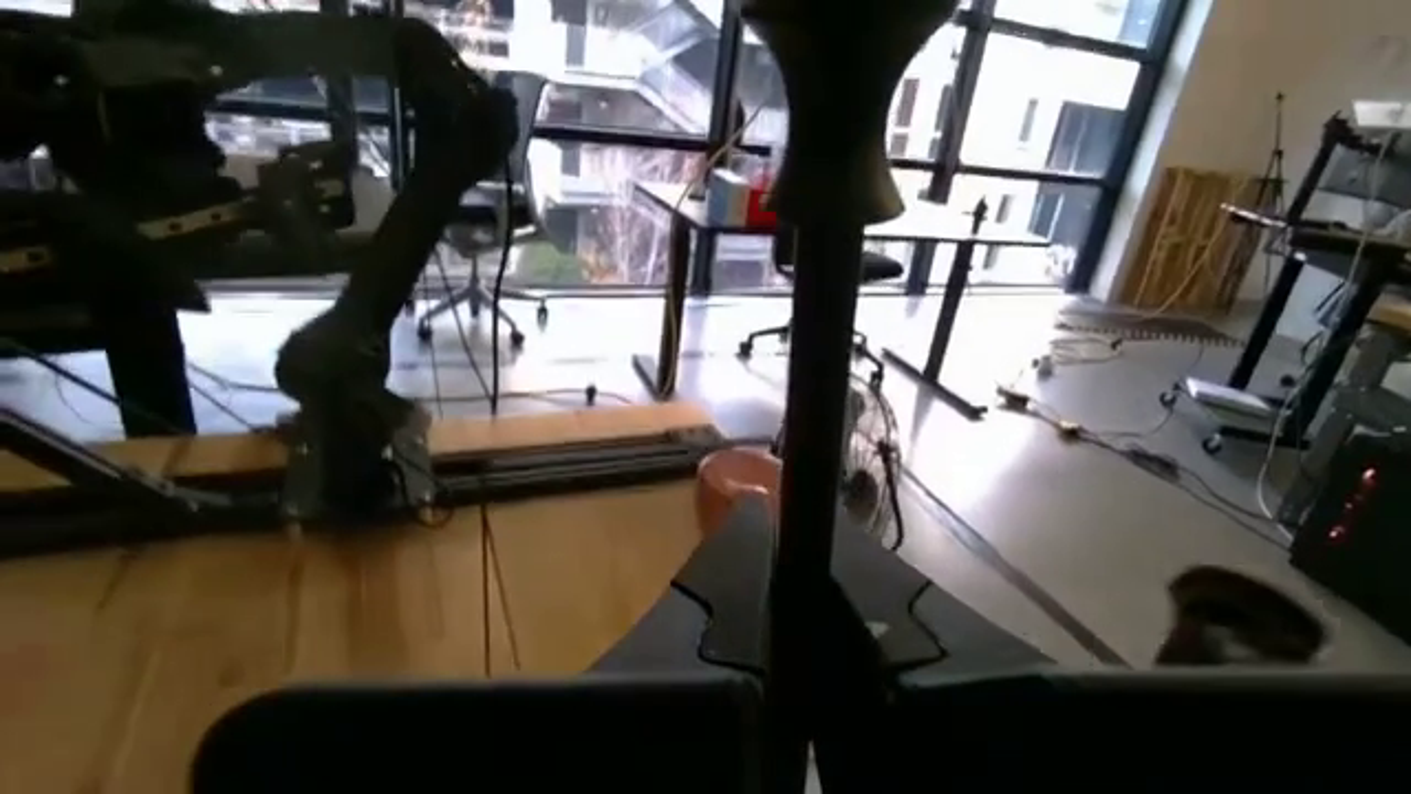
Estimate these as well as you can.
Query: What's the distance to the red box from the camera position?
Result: 232.9 cm
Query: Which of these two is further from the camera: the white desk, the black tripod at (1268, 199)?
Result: the black tripod
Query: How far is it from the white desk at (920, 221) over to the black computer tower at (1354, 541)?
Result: 180.6 cm
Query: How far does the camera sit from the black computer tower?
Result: 216.0 cm
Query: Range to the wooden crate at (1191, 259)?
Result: 510.9 cm
